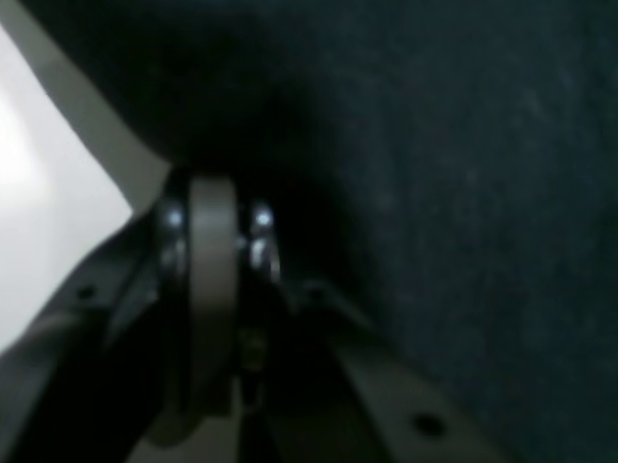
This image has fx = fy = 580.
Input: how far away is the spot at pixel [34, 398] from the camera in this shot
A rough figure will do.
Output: 6 centimeters
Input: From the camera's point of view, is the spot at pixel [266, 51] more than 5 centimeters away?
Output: Yep
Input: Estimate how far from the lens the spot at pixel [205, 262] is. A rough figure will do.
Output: 9 centimeters
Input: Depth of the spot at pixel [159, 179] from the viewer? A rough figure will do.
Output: 10 centimeters
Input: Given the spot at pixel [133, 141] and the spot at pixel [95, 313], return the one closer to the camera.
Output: The spot at pixel [95, 313]
